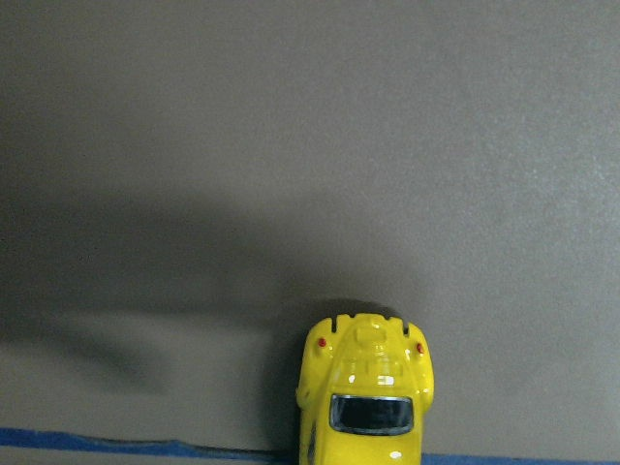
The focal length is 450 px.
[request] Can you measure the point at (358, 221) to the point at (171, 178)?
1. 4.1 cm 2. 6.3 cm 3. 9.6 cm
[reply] 2
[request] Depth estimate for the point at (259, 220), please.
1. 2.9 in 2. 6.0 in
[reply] 2
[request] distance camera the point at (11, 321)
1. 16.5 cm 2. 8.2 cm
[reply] 1
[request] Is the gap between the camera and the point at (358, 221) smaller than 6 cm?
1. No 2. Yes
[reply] 1
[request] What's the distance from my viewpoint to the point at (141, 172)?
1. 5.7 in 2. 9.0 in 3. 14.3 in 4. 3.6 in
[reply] 1
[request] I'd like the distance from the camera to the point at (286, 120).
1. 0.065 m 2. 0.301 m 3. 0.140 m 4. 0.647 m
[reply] 3
